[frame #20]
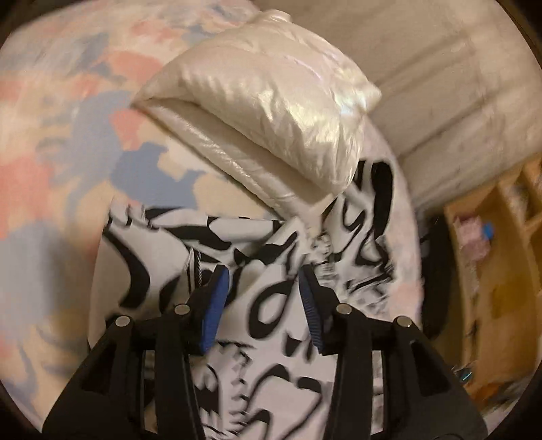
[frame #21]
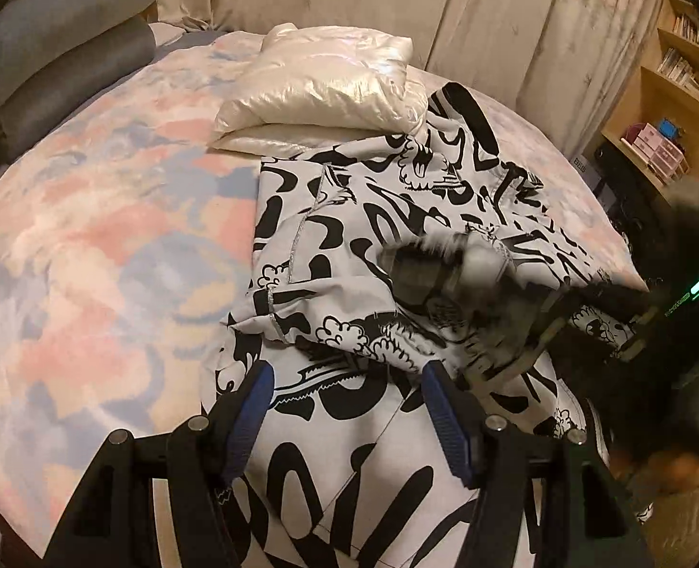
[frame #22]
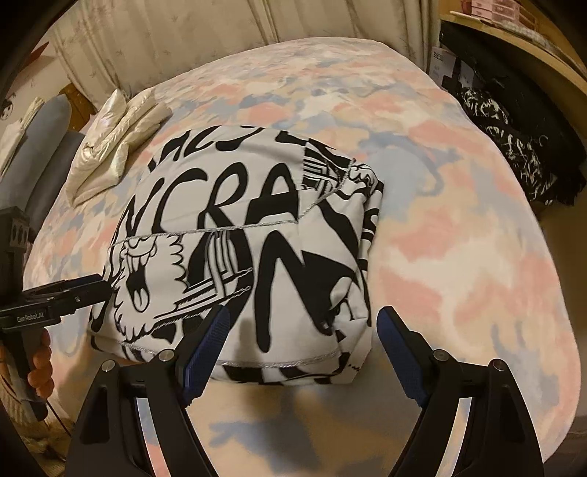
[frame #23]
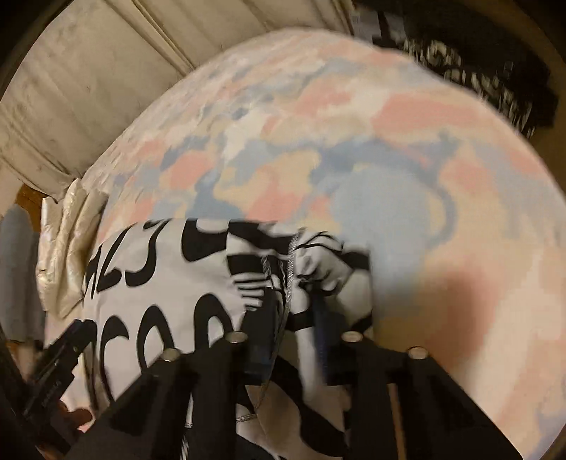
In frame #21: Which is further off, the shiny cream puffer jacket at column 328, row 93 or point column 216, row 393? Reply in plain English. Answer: My answer is the shiny cream puffer jacket at column 328, row 93.
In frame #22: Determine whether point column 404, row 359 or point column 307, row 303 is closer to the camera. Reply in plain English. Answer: Should be point column 404, row 359.
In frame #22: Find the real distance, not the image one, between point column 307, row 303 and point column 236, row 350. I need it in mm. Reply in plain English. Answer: 68 millimeters
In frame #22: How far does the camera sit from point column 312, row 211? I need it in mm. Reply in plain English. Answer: Depth: 210 millimeters.
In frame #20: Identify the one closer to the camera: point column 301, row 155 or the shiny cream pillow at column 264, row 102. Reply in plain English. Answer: The shiny cream pillow at column 264, row 102 is closer to the camera.
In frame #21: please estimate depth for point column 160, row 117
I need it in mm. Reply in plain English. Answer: I'd say 384 millimeters.
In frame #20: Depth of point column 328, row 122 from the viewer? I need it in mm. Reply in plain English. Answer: Roughly 208 millimeters from the viewpoint.
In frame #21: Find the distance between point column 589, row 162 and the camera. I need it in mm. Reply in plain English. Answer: I'd say 1117 millimeters.
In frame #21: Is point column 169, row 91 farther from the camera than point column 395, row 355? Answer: yes
